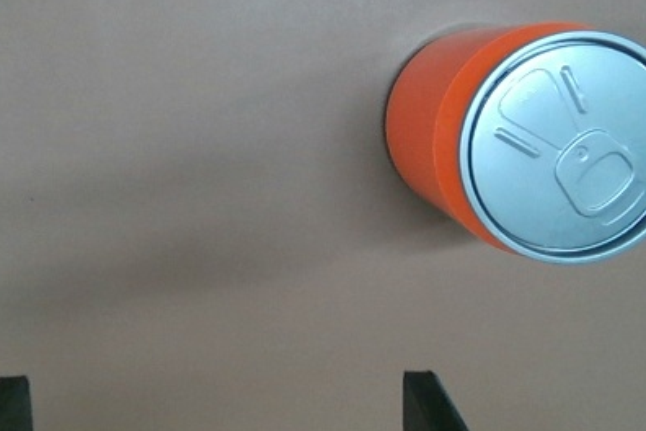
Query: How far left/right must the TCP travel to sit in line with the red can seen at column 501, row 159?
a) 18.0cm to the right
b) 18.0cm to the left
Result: a
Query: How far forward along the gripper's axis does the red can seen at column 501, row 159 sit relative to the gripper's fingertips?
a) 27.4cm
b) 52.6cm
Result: a
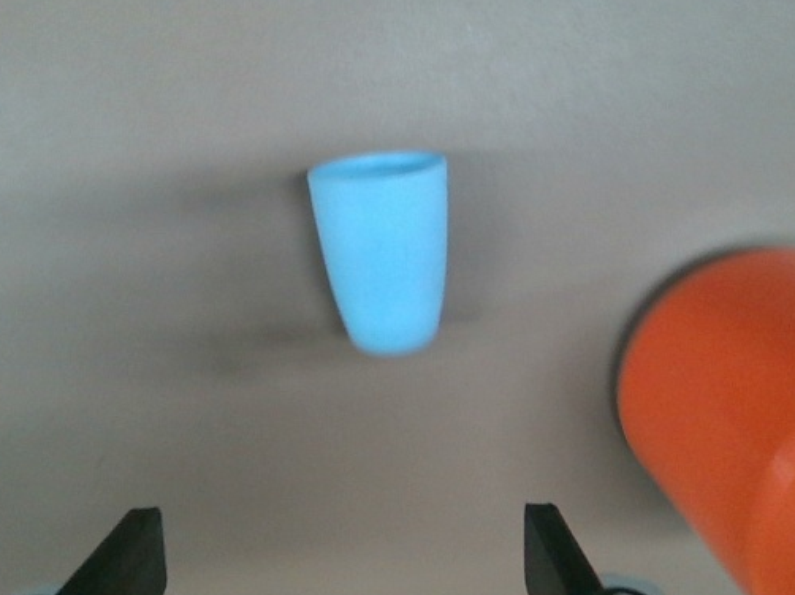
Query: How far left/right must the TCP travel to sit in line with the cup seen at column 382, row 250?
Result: 1.1cm to the right
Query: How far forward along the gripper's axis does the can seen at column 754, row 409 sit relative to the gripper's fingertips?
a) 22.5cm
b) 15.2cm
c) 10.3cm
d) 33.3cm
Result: c
